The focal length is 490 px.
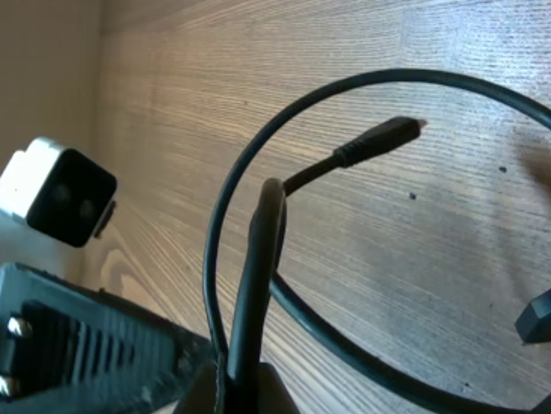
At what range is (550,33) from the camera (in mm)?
218

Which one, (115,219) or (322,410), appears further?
(115,219)

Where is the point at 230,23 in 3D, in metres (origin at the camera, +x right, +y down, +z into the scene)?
(-0.041, -0.164, 0.434)

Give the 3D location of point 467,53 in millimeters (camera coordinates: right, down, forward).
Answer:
(95, -76, 250)

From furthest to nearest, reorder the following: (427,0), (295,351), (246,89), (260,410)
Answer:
(246,89) → (295,351) → (427,0) → (260,410)

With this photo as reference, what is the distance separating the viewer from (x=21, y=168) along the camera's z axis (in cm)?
21.5

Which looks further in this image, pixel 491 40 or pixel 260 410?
pixel 491 40

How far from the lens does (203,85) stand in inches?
18.64

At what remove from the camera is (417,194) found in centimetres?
27.4

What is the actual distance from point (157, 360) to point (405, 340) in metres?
0.171

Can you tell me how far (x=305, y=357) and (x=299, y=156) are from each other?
14.3 centimetres

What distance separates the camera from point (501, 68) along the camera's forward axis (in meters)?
0.236

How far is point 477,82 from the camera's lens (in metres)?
0.233

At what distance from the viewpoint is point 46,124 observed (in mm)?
742

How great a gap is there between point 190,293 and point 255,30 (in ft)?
0.856

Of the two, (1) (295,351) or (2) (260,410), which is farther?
(1) (295,351)

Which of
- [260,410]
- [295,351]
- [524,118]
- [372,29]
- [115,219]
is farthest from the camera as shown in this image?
[115,219]

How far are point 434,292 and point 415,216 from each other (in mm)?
41

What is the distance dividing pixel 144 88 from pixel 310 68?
0.322 meters

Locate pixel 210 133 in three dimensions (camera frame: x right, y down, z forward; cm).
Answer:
(-6.2, -6.9, 46.2)

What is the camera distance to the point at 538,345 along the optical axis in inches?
8.77

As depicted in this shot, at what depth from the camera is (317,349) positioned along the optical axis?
34.0cm

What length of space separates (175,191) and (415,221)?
1.026 feet
